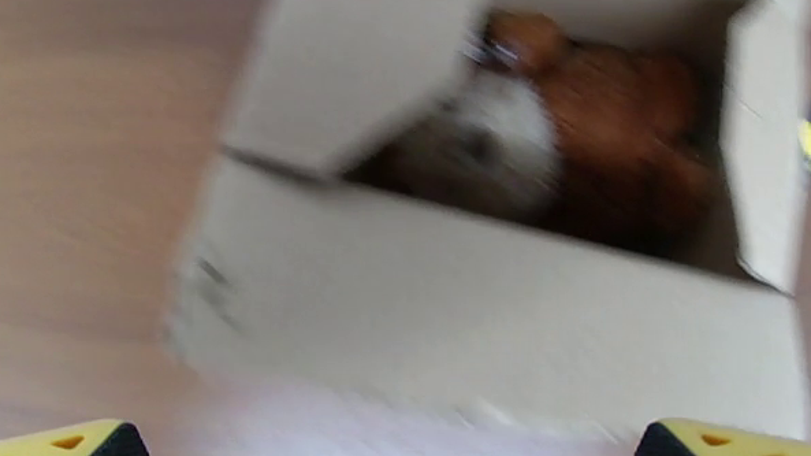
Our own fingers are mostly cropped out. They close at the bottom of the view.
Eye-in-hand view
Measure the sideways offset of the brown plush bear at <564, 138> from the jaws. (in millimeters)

From here, 81 millimeters to the right.

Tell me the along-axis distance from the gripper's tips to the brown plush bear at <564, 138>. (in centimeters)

19.4 centimeters or so.

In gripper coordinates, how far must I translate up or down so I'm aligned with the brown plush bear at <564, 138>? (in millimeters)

You'd move 29 millimeters down.

